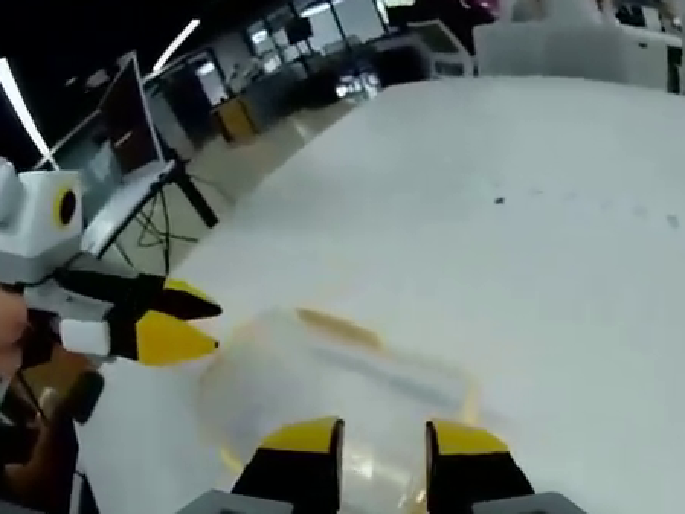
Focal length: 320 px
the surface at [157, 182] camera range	20.2 inches
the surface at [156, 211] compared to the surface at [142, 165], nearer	The surface at [142, 165]
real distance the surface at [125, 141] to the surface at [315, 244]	22.0 inches
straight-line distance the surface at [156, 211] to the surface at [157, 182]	15.4 inches
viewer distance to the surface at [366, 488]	6.9 inches
